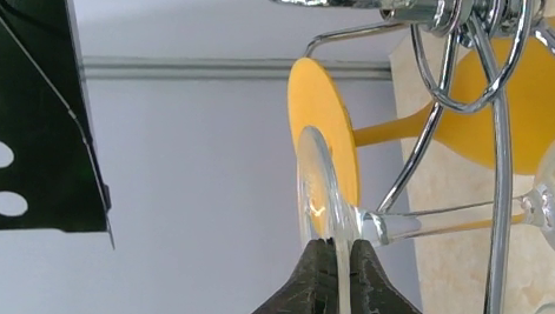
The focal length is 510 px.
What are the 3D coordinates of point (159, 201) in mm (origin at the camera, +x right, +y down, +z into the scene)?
(-198, 78, 916)

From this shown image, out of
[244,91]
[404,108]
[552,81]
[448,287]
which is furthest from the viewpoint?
[244,91]

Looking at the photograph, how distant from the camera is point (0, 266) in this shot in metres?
0.86

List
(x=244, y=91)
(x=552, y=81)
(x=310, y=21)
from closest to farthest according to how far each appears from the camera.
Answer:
(x=552, y=81) < (x=310, y=21) < (x=244, y=91)

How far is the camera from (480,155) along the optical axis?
8.79 inches

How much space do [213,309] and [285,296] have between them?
82.7 cm

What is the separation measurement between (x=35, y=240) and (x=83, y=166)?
591mm

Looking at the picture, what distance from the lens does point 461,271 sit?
0.73 meters

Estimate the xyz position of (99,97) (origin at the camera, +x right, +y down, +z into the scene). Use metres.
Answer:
(-0.303, -0.103, 0.945)

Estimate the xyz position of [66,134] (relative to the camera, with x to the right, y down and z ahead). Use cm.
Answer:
(-12.9, -1.3, 33.9)

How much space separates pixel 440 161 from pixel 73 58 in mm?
623

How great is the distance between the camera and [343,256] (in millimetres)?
123

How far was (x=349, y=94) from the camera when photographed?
3.340 feet

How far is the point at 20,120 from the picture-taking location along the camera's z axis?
0.34 meters

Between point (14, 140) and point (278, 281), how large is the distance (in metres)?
0.63

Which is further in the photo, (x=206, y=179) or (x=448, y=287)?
(x=206, y=179)

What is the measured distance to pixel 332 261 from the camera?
11.8 centimetres

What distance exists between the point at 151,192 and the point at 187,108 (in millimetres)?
165

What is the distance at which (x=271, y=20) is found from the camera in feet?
2.76

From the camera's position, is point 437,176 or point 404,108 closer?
point 437,176

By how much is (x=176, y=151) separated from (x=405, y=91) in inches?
16.80

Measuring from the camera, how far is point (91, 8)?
0.80 meters
